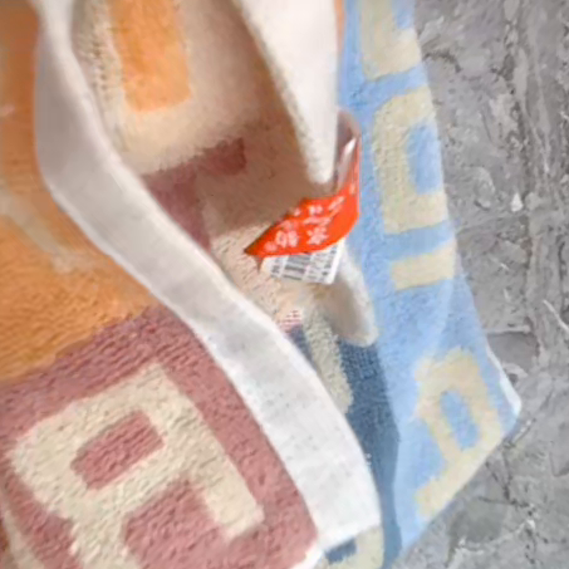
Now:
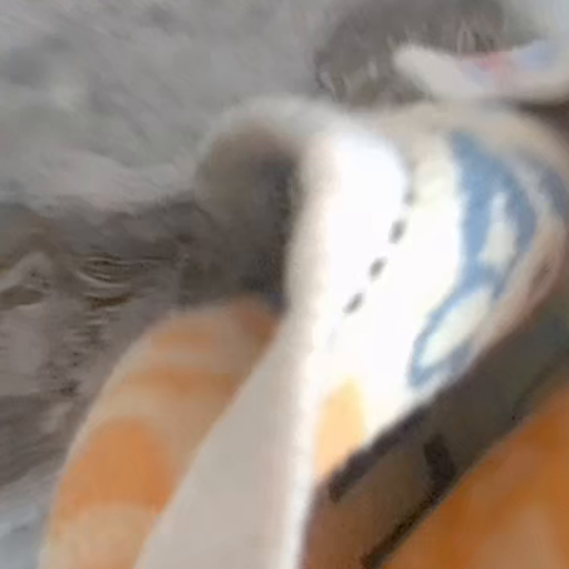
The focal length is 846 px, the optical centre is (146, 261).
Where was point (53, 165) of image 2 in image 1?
out of view
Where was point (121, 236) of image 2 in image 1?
out of view
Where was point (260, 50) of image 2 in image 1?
out of view
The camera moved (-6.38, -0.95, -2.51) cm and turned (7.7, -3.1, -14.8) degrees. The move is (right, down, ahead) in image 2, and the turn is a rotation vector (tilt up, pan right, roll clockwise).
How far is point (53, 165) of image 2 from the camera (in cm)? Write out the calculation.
Same point in image 1: out of view, so can't triangulate
Depth by eye ≈ 19.3 cm
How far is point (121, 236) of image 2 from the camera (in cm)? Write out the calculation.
Same point in image 1: out of view, so can't triangulate
Depth by eye ≈ 20.0 cm
